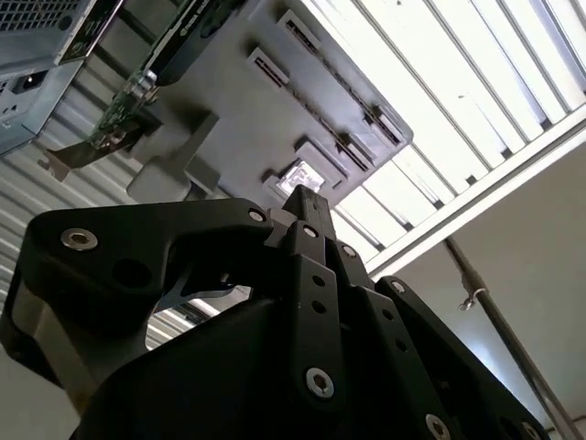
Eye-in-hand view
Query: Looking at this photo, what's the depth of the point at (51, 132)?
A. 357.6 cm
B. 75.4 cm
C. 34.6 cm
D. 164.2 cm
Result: C. 34.6 cm
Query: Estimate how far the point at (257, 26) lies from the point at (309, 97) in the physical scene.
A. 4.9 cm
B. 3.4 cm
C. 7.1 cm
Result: C. 7.1 cm
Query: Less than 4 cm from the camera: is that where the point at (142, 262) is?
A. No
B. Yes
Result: A. No
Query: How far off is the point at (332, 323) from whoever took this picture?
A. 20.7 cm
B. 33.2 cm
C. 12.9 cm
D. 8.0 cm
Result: D. 8.0 cm
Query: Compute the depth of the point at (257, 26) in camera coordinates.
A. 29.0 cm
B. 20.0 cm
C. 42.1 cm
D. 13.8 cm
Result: A. 29.0 cm
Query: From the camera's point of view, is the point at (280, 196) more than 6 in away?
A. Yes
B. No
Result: A. Yes
